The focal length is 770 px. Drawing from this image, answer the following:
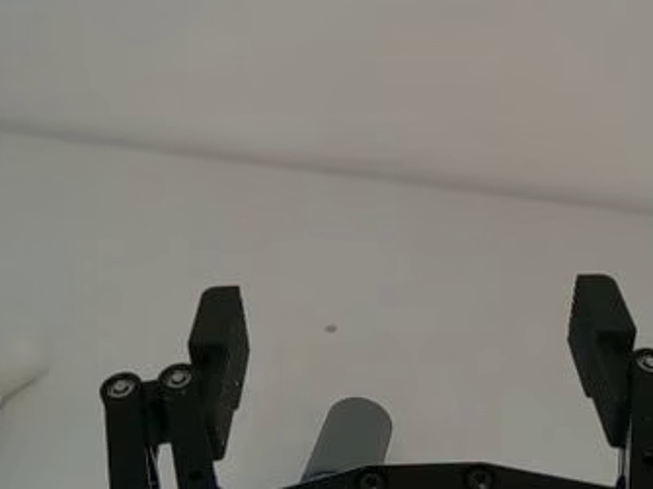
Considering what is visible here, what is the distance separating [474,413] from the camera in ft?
1.14

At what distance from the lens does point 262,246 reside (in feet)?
1.47

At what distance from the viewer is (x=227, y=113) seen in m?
0.51

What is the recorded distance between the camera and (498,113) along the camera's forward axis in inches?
17.99

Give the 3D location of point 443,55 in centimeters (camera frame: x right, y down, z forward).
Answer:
(6.9, -11.2, 44.5)

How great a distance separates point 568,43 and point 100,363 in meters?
0.30

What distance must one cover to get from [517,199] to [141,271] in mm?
235

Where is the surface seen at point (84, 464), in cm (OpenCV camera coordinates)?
(-9.9, 9.1, 32.8)

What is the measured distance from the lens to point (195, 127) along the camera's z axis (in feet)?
1.73

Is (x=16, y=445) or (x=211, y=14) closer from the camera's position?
(x=16, y=445)

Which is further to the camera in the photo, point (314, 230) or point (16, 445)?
point (314, 230)

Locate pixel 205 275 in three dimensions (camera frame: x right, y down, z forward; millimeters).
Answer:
(-65, 17, 426)

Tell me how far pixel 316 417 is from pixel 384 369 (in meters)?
0.04

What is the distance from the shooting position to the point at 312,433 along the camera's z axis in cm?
34.0

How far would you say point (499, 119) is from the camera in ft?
1.50

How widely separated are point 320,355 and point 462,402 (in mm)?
73

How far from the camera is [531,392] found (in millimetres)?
356

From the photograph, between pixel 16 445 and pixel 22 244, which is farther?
pixel 22 244

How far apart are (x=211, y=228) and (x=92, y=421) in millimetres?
148

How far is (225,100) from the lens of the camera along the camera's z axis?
20.00 inches

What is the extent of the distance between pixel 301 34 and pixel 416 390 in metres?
0.23
